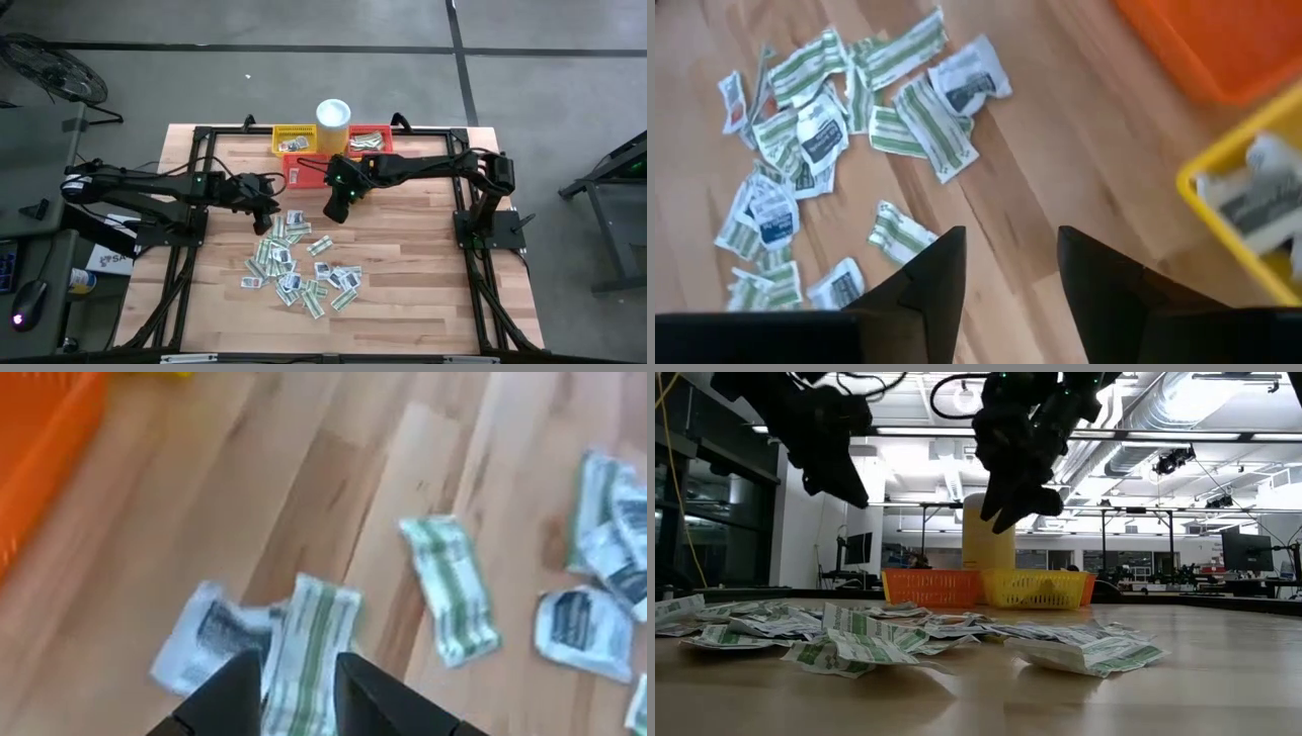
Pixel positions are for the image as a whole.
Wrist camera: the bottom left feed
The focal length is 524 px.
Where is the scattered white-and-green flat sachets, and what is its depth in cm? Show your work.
Position in the image: (442, 590)
Opposite edges: (430, 516), (471, 657)
Apparent size = sqrt((471 - 430)^2 + (657 - 516)^2) = 147 px
Real size: about 7.9 cm
Depth = focal length * real size / apparent size = 524 * 7.9 / 147 = 28.2 cm
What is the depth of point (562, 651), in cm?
27.1
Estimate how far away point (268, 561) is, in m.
0.26
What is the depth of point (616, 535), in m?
0.30
